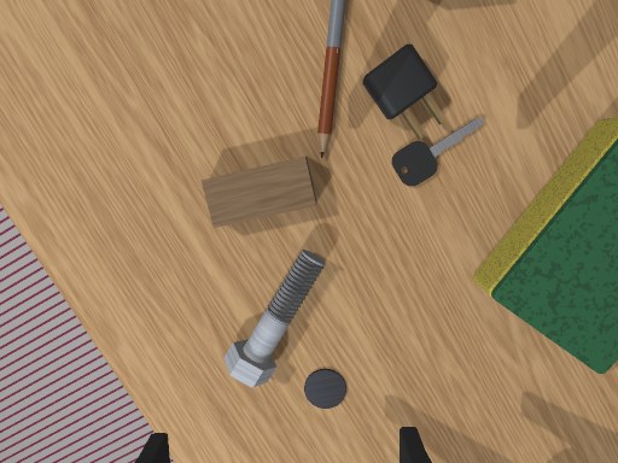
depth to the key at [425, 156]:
24.5 cm
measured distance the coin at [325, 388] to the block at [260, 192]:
12.6 cm
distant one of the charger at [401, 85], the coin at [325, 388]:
The coin
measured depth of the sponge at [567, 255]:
21.9 cm
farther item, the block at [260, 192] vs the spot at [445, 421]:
The spot at [445, 421]
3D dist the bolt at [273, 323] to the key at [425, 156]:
12.3 cm
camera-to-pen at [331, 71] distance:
23.6 cm
